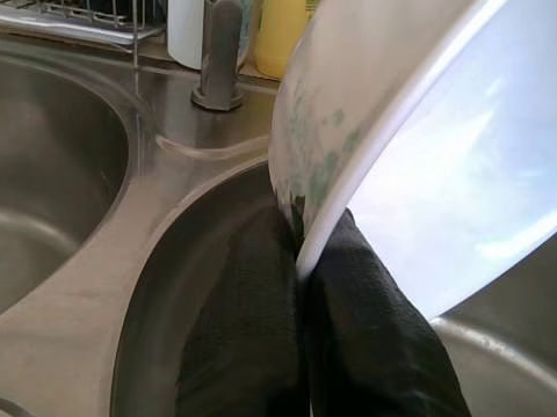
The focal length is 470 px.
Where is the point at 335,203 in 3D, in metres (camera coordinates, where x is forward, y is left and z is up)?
(0.067, -0.008, 0.001)

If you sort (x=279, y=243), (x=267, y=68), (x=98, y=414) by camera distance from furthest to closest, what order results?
(x=267, y=68), (x=98, y=414), (x=279, y=243)

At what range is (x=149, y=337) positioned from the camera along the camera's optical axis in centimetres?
18.3

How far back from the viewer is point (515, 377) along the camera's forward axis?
0.38 m

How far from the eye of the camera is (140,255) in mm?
200

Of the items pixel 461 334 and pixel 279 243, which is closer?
pixel 279 243

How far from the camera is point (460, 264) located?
0.18 m

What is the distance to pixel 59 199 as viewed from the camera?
1.296 ft

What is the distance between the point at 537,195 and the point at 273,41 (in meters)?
0.26

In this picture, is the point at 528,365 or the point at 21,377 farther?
the point at 528,365

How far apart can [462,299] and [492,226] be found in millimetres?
30

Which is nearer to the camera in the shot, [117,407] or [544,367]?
[117,407]

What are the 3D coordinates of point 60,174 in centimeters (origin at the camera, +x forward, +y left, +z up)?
(38.0, 18.1, 2.8)

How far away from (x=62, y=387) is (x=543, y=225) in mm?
178

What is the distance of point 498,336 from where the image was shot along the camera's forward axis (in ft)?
1.25

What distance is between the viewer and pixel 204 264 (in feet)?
0.77

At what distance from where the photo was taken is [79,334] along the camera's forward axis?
15.9cm

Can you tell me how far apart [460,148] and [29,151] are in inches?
13.49

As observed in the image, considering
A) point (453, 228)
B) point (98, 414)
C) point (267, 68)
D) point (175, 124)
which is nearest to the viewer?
point (98, 414)

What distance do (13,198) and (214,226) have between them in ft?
0.83

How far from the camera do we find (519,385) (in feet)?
1.22

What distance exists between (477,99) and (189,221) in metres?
0.14

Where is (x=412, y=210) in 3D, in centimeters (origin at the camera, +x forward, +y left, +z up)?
(17.2, -4.8, 0.0)
